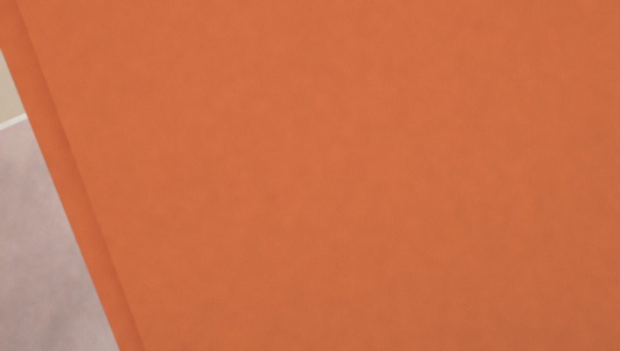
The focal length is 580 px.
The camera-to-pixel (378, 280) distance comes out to 30.2 cm.
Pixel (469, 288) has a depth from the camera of 31.2 cm.
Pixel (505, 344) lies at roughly 33.3 cm from the camera.
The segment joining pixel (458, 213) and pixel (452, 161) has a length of 2.9 cm.
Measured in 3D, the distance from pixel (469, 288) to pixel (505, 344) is 4.9 cm.
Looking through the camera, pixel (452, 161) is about 27.9 cm away.
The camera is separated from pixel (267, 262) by 28.8 cm.
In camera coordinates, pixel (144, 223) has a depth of 27.0 cm.
